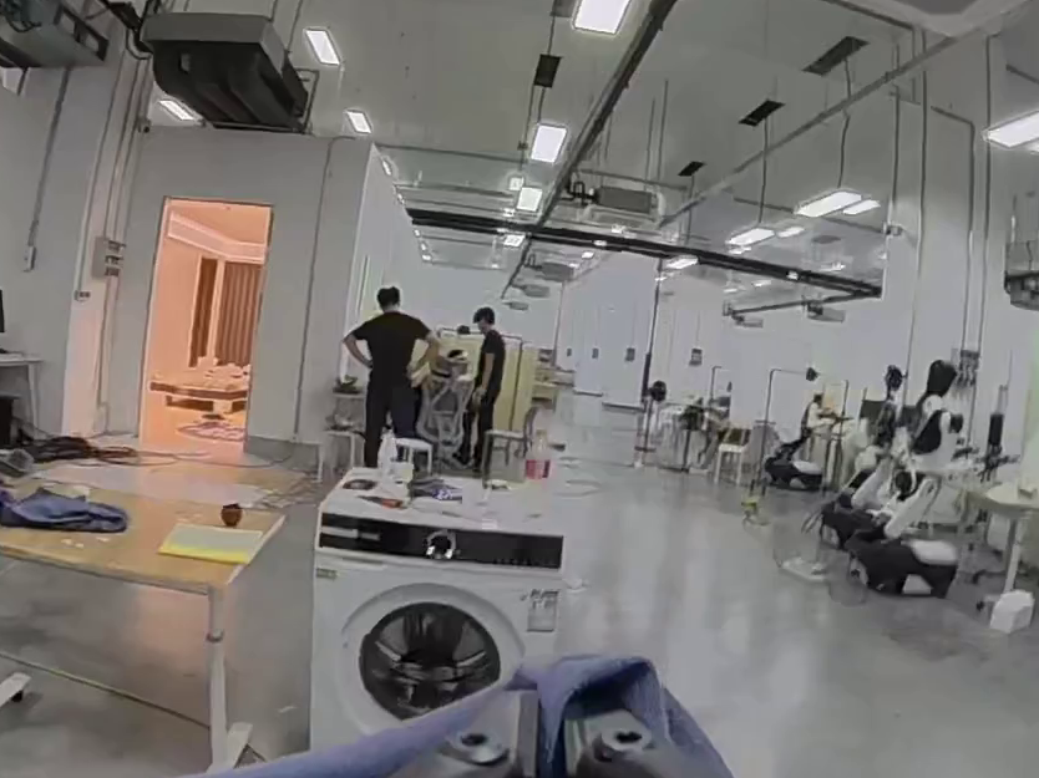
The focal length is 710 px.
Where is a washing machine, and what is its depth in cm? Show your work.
Position in the image: (437, 600)
Edge pixels: (314, 610), (559, 615)
Span in the image = √((559 - 314)² + (615 - 610)²) = 245 px
Real span ≈ 59.3 cm
Distance = focal length · real span / span in the image = 710 · 59.3 / 245 = 171.8 cm
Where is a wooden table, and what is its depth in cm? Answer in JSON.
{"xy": [82, 550], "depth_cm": 129.9}
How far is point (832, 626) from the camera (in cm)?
362.9
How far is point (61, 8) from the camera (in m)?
4.087
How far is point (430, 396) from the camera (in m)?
6.069
